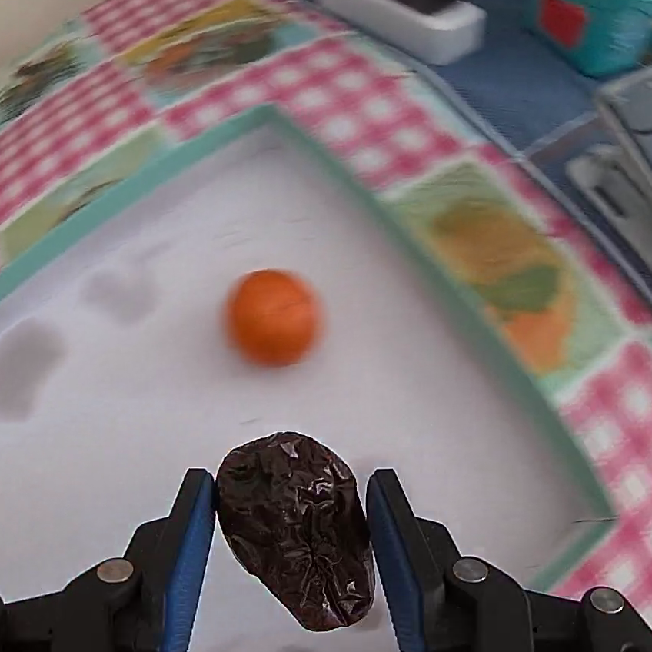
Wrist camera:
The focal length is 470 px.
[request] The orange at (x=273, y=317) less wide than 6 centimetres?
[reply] Yes
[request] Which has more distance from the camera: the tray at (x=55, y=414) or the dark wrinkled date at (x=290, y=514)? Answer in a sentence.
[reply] The tray is farther.
